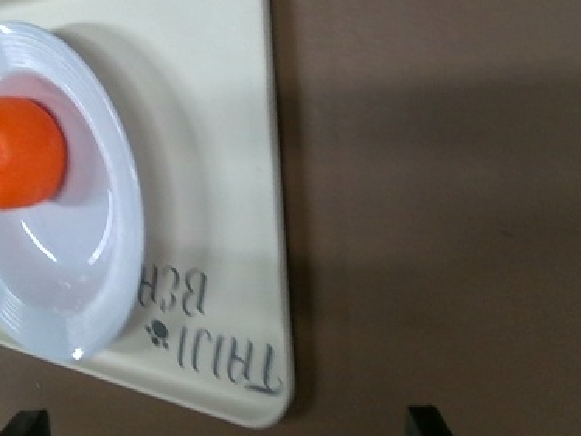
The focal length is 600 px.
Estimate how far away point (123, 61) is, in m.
0.359
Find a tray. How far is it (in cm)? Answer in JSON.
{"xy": [166, 24], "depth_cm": 33.4}
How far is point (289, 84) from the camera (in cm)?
30.0
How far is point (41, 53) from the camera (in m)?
0.350
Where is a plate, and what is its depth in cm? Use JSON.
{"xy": [53, 267], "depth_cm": 43.8}
